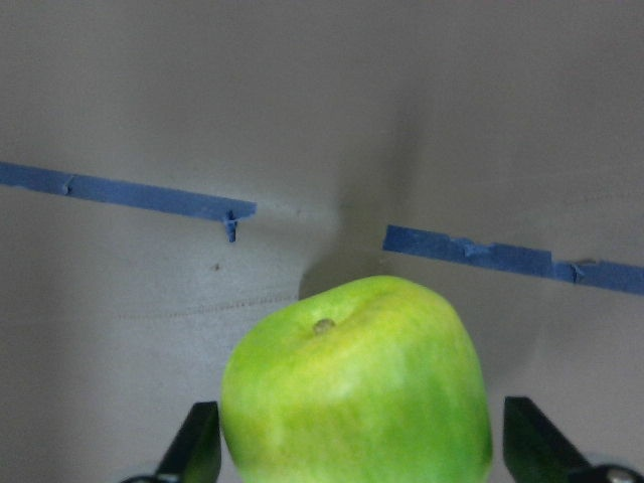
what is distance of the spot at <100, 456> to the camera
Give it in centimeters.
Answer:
22.7 centimeters
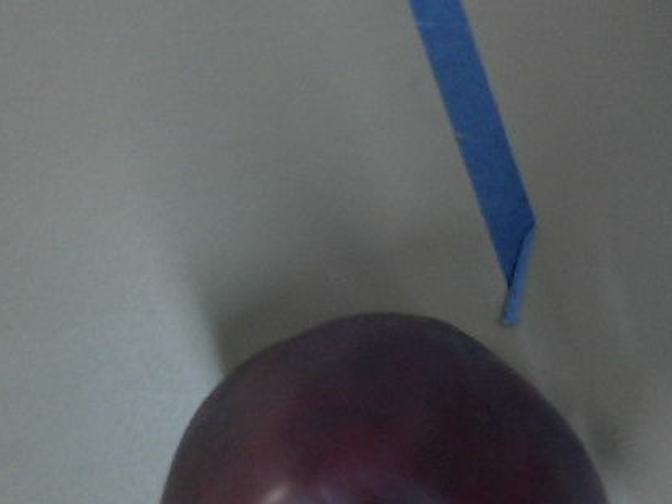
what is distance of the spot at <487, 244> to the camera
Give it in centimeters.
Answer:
16.0 centimeters
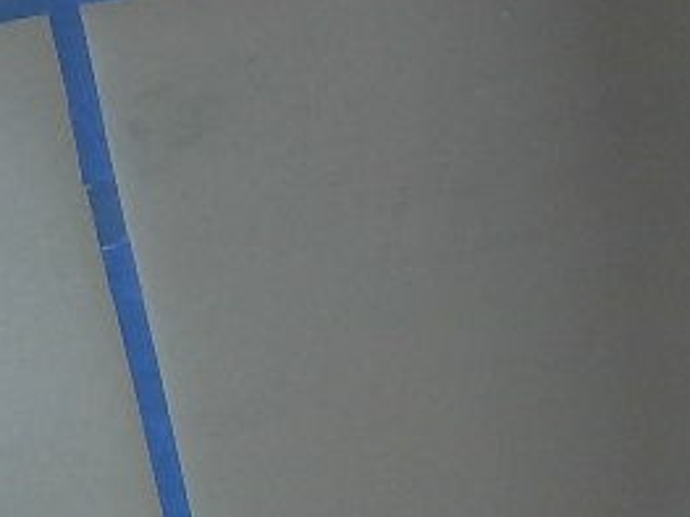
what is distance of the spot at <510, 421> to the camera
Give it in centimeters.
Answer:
44.6 centimeters
